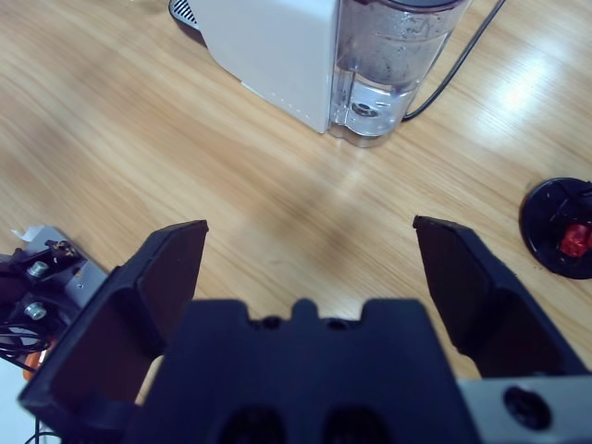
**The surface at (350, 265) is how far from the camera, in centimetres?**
29.1 cm.

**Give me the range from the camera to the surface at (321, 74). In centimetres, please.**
23.3 cm.

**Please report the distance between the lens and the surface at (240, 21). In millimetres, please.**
237 mm.

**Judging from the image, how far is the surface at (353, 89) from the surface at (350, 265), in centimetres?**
16.7 cm.

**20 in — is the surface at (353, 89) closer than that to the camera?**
Yes.

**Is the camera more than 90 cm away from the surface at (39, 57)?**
No.

